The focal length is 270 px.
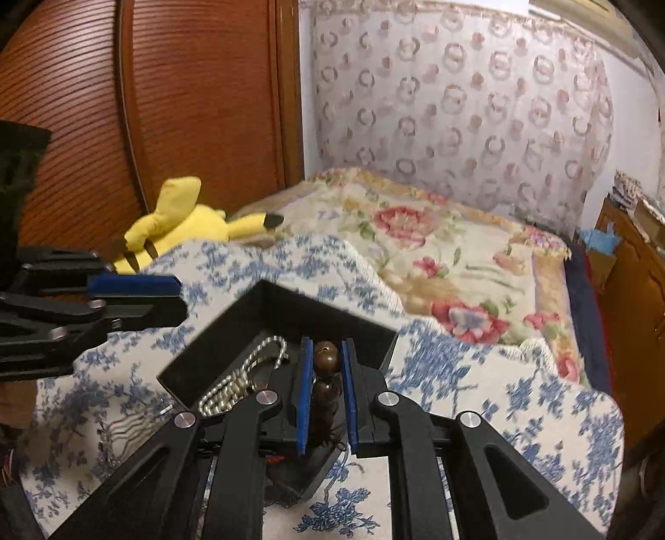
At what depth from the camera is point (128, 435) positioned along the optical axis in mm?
150

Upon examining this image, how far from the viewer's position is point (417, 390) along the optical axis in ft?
0.657

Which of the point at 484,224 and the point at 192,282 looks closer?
the point at 192,282

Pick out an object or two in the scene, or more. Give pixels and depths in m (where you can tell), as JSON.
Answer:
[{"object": "brown bead bracelet", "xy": [326, 379]}, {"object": "black tray", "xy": [225, 335], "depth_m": 0.205}]

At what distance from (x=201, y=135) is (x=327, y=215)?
58.6 centimetres

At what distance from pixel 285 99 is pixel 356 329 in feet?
4.297

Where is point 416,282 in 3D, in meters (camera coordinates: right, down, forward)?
(0.235, 0.034, 0.721)

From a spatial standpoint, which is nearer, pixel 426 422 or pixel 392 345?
pixel 426 422

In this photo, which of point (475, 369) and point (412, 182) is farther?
point (412, 182)

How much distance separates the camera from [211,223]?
63.9 centimetres

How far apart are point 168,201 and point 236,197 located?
564 mm

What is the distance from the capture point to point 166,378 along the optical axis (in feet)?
0.503

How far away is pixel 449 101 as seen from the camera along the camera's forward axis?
1.424 meters

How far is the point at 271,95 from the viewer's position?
3.346 feet

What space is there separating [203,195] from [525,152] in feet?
6.323

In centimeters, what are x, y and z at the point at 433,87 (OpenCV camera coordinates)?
(69.7, -126.6, 142.2)

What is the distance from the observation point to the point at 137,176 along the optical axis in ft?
2.180

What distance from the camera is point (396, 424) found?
67 millimetres
